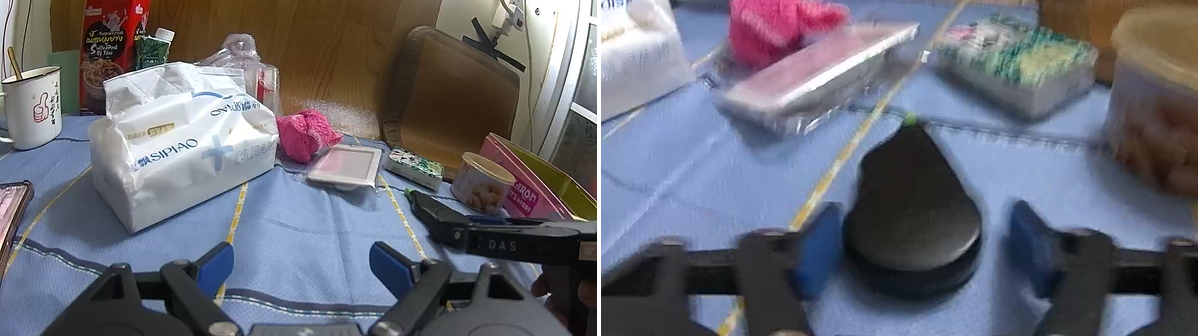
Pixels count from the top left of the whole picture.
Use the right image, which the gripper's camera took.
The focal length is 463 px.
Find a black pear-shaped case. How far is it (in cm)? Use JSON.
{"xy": [914, 219], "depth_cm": 15.5}
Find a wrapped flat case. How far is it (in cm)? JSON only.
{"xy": [818, 76], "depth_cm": 23.4}
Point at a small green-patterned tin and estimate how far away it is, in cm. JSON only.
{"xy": [1016, 64], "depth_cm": 23.2}
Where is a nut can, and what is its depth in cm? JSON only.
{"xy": [1195, 101], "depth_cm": 15.4}
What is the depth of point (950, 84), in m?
0.262
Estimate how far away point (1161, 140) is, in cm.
17.0
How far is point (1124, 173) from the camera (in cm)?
19.1
